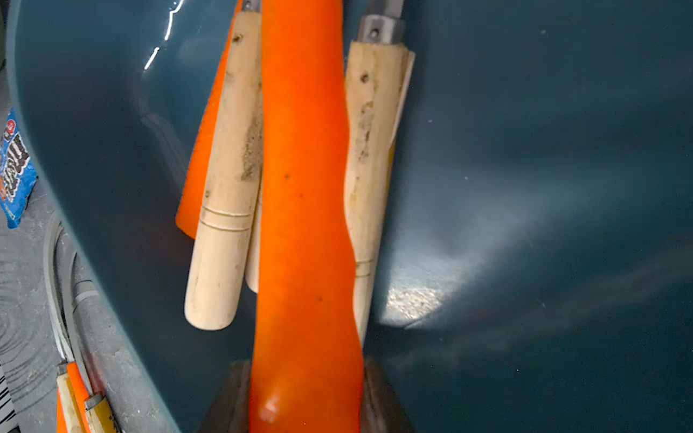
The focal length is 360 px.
Tell me whether pixel column 261, row 149 is closer to the camera than pixel column 109, row 398. True or false?
Answer: True
Is it pixel column 52, row 32 or pixel column 474, row 9 that's farther from the camera?
Answer: pixel column 52, row 32
Between pixel column 261, row 149 and pixel column 52, row 32, how far is it in cm? Round it. Digits only.
Answer: 12
I'd like the distance from the camera to pixel column 98, row 36. (Unit: cm) Round it. Digits only.
Answer: 16
please estimate depth for pixel column 14, row 427
(Unit: cm) Round it. Digits only.
Answer: 62
Estimate how far pixel column 109, row 398 lies from pixel column 98, row 36 in the physical scene. (Unit: cm) Round it. Digits only.
Answer: 35
Judging from the image, how far is pixel column 14, row 427 from pixel column 505, row 169 in cm? Round it. Digits only.
Answer: 88
What depth would a depth sensor at the camera report for pixel column 505, row 169 in cm? Round it. Digits only.
Answer: 13
